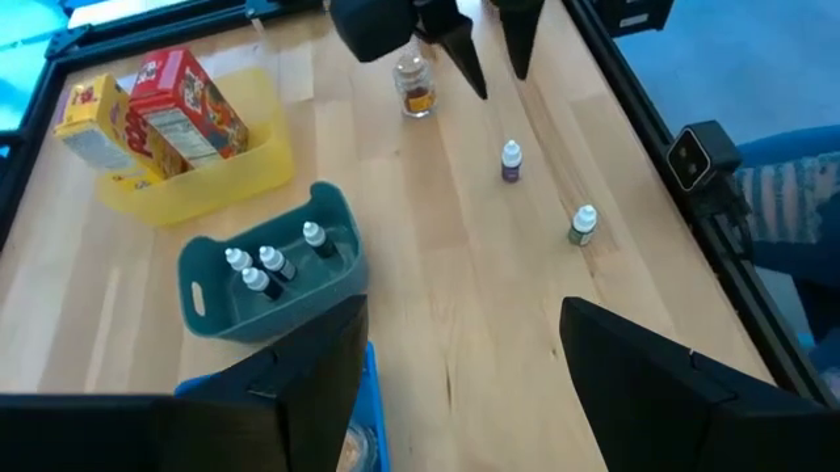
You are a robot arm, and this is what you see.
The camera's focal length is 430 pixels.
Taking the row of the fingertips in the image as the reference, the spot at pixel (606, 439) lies below it.
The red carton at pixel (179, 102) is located 38.7 cm from the end effector's fingertips.
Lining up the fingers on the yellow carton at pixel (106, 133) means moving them 29.9 cm left and 1.7 cm up.
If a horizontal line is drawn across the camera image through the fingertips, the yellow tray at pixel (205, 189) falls above it.
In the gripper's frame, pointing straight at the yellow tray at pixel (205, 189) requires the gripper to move down.
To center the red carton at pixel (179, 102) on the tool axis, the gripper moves 23.4 cm left and 4.2 cm up.
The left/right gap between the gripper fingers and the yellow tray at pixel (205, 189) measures 23.2 cm left.
